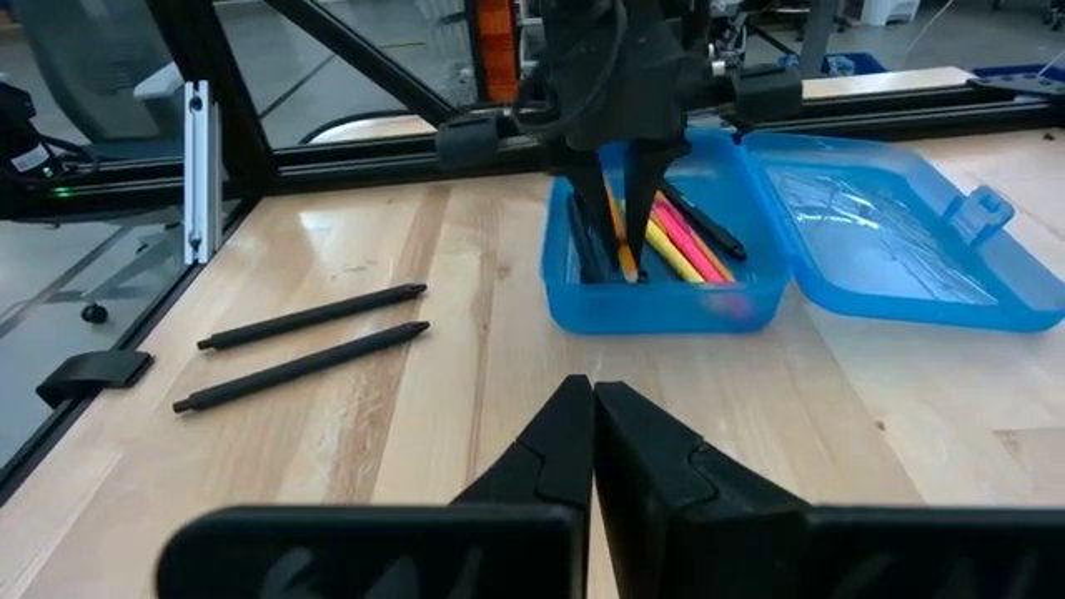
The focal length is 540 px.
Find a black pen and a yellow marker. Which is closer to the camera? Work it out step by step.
Black pen: at (227, 391), depth ≈ 29.9 cm
Yellow marker: at (659, 242), depth ≈ 36.2 cm
Compare the depths: 29.9 < 36.2
Answer: black pen
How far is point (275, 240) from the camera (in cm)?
43.9
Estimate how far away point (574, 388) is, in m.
0.098
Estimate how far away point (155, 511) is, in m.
0.249
